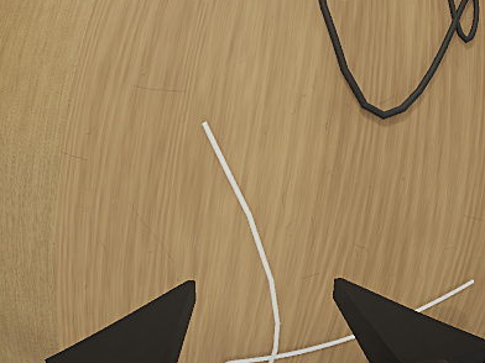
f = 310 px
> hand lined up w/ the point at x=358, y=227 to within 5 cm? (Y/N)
N.
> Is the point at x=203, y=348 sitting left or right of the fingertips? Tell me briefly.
For alignment with the point at x=203, y=348, the direction of travel is left.
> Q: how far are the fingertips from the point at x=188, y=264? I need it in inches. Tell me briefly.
The point at x=188, y=264 sits 5.0 in from the gripper's fingertips.
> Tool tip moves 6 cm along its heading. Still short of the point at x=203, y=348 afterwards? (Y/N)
Y.
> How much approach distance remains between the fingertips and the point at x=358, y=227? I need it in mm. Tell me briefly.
The approach depth from the fingertips to the point at x=358, y=227 is about 111 mm.
